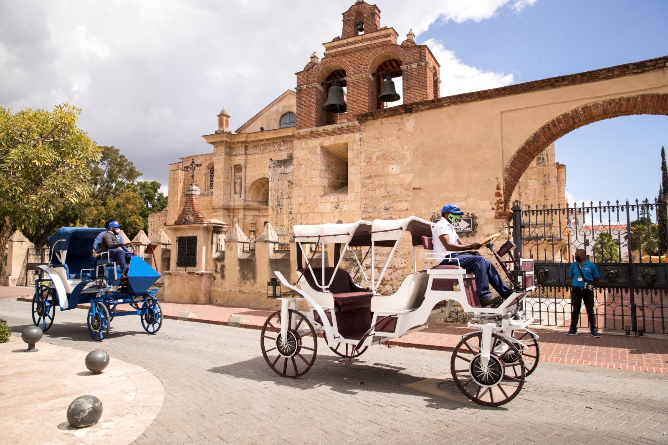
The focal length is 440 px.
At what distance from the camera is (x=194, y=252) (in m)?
16.1

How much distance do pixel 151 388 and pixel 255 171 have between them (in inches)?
1016

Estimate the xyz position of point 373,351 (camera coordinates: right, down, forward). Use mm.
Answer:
(717, 2369, 8117)

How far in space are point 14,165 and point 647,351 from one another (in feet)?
39.7

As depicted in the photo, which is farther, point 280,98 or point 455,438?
point 280,98

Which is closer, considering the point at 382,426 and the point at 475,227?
the point at 382,426

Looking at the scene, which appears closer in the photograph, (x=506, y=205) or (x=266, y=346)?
(x=266, y=346)

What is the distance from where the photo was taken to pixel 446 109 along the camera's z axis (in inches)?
456

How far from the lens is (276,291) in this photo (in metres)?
14.5

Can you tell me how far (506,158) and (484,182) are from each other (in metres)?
0.75

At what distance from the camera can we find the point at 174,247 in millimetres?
16625

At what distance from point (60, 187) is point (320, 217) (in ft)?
26.4

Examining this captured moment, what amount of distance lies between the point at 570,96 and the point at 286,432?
9467 millimetres

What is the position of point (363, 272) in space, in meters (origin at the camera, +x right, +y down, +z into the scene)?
(0.44, 0.77, 6.70)

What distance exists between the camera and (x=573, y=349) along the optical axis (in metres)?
8.04

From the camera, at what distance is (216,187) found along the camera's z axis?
31.0 meters

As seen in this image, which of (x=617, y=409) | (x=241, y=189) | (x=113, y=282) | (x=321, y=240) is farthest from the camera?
(x=241, y=189)

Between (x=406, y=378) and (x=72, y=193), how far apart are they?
7681 mm

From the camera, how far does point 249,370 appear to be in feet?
21.7

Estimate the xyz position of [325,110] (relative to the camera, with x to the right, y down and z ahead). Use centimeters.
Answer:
(-30, -400, 1574)

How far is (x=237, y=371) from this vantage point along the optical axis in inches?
256

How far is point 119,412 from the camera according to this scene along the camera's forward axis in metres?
4.72

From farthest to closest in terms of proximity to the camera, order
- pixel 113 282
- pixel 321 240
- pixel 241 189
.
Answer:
pixel 241 189 > pixel 113 282 > pixel 321 240
